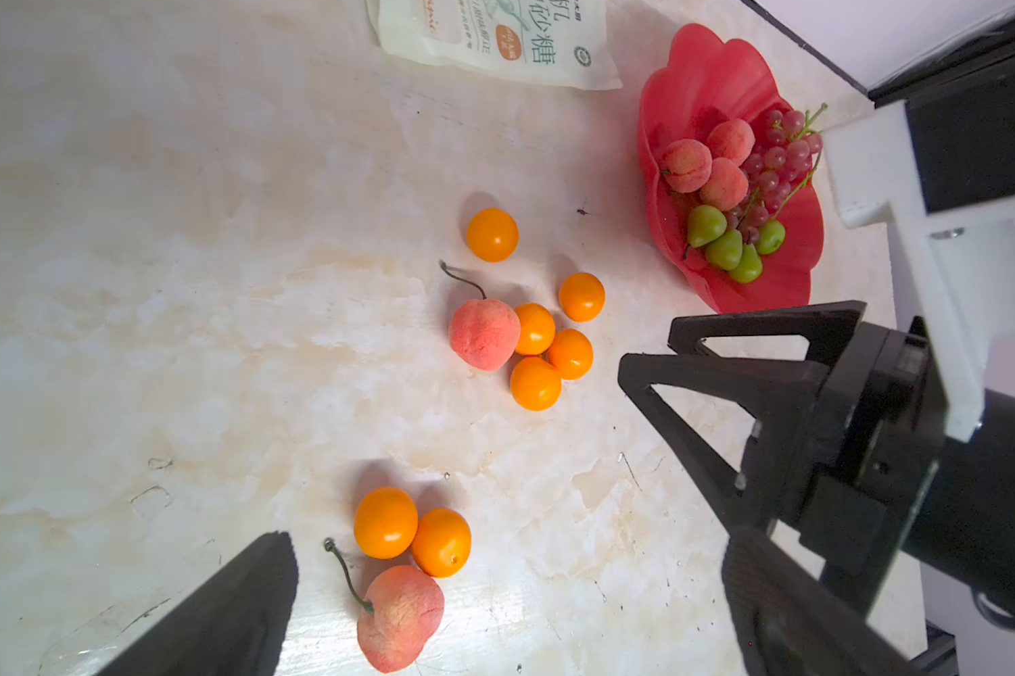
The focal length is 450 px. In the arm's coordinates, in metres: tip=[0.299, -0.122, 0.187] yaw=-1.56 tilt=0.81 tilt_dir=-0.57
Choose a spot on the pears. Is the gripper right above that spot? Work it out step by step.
Pears: at (727, 244)
Where the gripper would land: (337, 458)
Error right in the image: about 0.318 m
Error up in the image: about 0.153 m
Image right, in the arm's axes = (cos(yaw), sin(yaw)) = (cos(-1.56), sin(-1.56)) = (0.011, -1.000)
Image up, in the arm's axes = (-sin(yaw), cos(yaw)) = (1.000, 0.011)
Move = error right * image right + error up * image up = 0.318 * (0.011, -1.000) + 0.153 * (1.000, 0.011) = (0.156, -0.316) m
Target = tip + move = (0.299, -0.122) + (0.156, -0.316) = (0.455, -0.438) m
Length of the move = sqrt(0.156^2 + (-0.316)^2) = 0.352 m
Lined up (within 0.02 m)? 0.352 >= 0.02, so no
